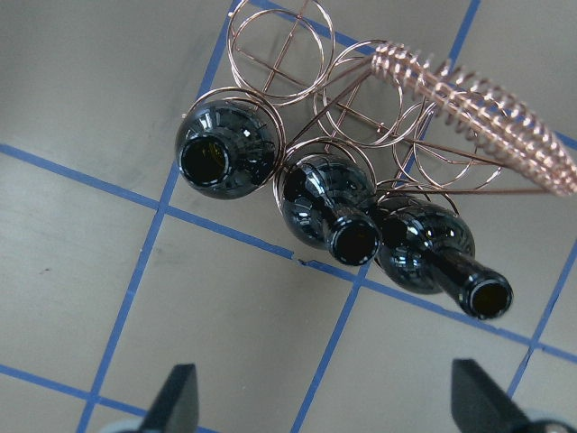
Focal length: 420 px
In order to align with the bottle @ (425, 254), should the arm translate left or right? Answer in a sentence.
In this image, the bottle @ (425, 254) sits on the gripper's right.

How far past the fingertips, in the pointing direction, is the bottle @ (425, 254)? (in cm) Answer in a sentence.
Depth-wise, along the approach, the bottle @ (425, 254) lies in front of the fingers by 13.5 cm.

